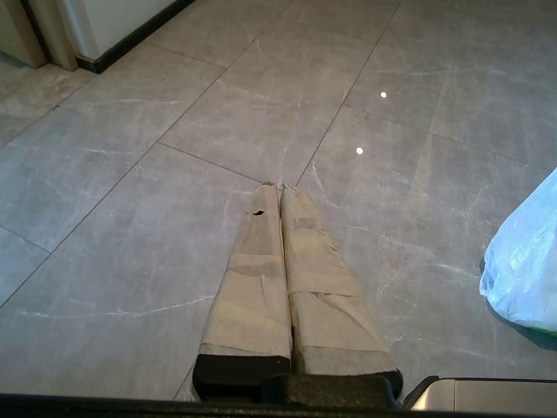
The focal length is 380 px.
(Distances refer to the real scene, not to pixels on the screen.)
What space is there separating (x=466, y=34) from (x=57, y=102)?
1.533m

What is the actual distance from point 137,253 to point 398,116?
0.873 metres

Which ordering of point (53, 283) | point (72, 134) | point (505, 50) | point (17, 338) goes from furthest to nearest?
point (505, 50)
point (72, 134)
point (53, 283)
point (17, 338)

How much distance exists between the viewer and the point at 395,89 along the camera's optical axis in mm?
1291

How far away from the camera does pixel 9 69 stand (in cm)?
120.3

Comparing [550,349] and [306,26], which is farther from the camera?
[306,26]

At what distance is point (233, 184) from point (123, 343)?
0.460 m

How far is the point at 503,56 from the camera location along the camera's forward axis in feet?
4.835

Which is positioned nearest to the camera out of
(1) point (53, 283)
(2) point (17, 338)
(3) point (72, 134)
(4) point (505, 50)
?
(2) point (17, 338)

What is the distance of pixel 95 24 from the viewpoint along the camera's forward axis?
1.139 metres

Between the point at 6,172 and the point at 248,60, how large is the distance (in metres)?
0.849

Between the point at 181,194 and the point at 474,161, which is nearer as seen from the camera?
the point at 181,194

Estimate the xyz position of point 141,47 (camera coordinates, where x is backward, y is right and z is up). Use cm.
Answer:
(-133.2, -49.9, 58.9)

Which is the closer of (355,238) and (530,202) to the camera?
(530,202)

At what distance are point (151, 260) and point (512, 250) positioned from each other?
0.742 m

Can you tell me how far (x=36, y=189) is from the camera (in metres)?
0.904

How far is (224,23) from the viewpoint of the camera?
4.841ft

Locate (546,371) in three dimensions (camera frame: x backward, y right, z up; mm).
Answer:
(-750, 500, -306)

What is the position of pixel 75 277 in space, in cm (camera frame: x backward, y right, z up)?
(-76.9, -43.9, -14.9)

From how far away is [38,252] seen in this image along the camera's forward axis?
0.796 m

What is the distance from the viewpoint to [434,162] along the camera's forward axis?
1.090 m

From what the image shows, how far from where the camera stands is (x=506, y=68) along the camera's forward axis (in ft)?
4.672

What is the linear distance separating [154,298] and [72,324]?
16.7 cm
